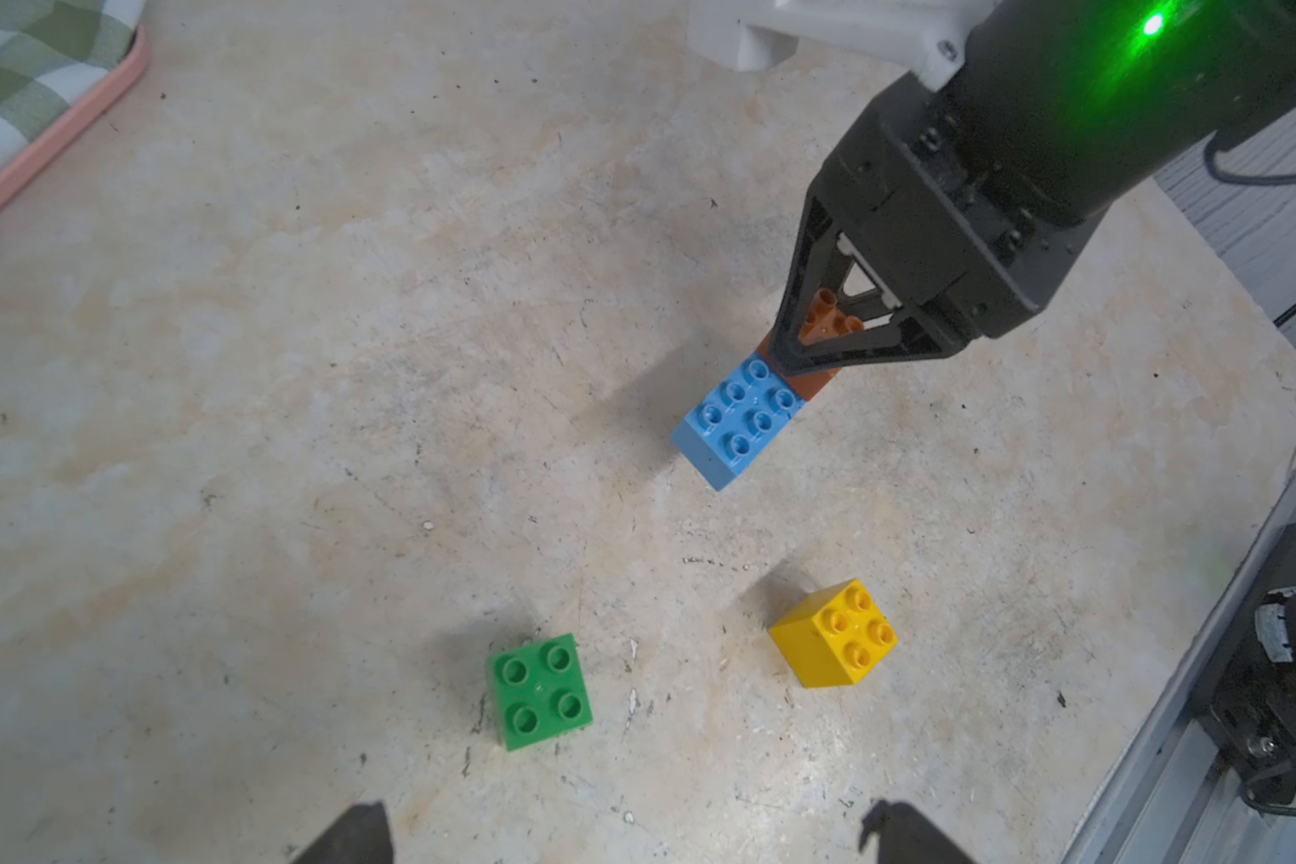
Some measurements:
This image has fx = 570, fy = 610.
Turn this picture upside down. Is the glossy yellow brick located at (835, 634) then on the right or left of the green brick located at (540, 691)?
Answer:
left
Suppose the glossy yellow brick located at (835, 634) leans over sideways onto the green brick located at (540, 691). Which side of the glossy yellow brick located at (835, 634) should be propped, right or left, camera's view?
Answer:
left
